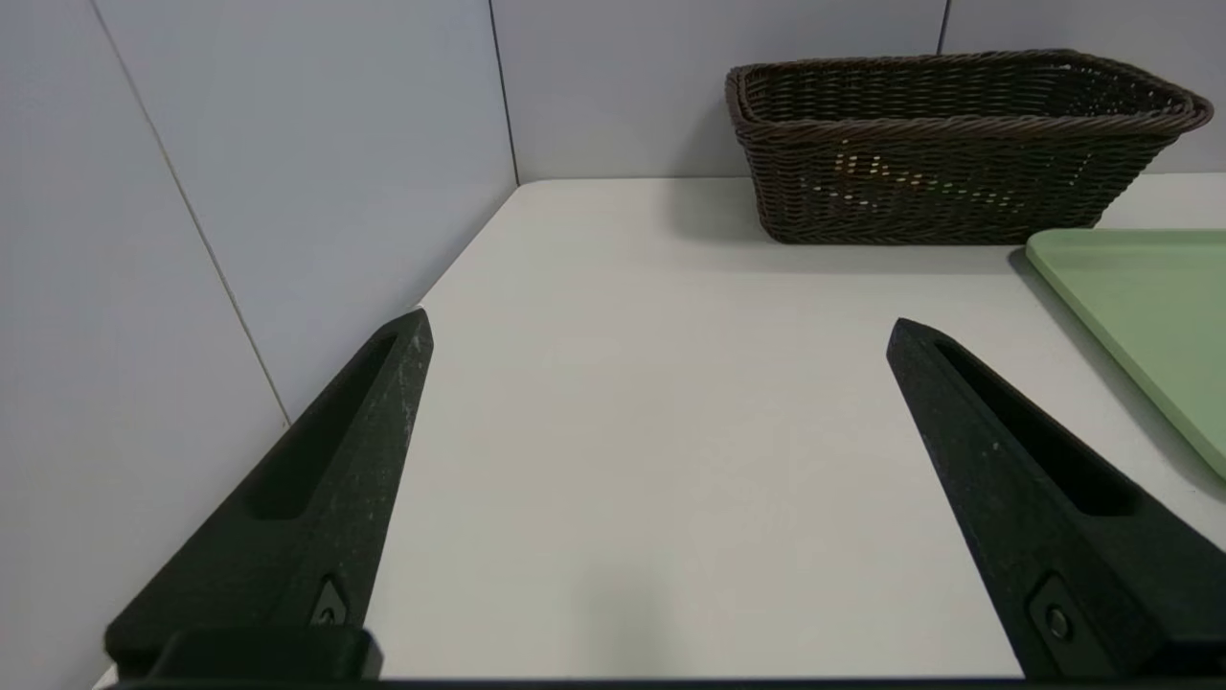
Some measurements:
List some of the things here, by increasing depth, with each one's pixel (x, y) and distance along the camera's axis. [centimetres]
- green tray: [1155, 300]; 37.6 cm
- brown wicker basket: [986, 148]; 39.9 cm

